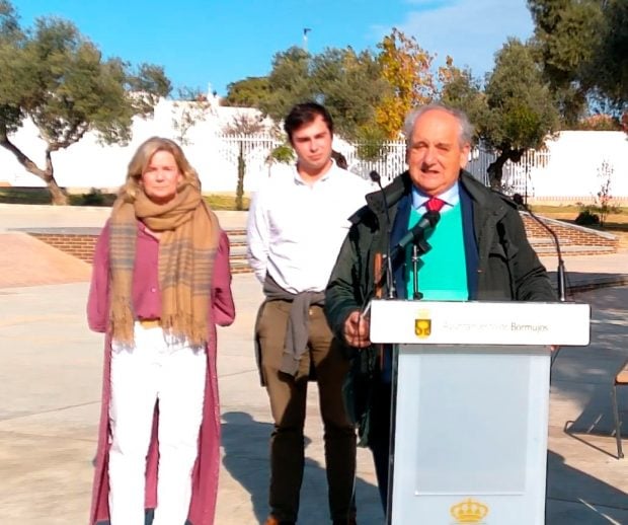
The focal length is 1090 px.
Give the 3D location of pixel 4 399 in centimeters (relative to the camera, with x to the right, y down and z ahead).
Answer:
(-236, 105, 829)

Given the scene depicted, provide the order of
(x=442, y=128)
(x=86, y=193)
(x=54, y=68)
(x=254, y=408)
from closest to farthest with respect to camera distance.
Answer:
1. (x=442, y=128)
2. (x=254, y=408)
3. (x=54, y=68)
4. (x=86, y=193)

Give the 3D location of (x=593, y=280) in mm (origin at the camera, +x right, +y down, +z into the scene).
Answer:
(4596, 292, 17922)

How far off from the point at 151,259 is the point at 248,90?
72.3 meters

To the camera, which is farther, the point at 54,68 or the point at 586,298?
the point at 54,68

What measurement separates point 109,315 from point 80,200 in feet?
107

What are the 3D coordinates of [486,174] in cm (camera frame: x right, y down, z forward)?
(608, -309, 3831)

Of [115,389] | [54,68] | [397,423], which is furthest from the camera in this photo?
[54,68]

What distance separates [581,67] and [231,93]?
56568mm

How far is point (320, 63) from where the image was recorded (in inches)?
1575

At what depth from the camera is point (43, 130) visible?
34.8 m

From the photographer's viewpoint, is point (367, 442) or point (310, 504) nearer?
point (367, 442)

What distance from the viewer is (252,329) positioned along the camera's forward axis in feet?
41.3

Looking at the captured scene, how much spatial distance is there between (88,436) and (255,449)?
116 cm

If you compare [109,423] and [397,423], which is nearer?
[397,423]

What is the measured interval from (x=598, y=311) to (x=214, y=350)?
1109 cm

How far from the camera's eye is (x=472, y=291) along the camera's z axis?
11.0 feet

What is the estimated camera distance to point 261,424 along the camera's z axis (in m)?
7.54

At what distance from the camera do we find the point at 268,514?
5.33 metres

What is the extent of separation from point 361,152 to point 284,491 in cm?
3083

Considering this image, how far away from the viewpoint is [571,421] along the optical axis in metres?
7.62

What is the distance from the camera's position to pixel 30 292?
15.9 metres

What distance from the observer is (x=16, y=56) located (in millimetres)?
33688
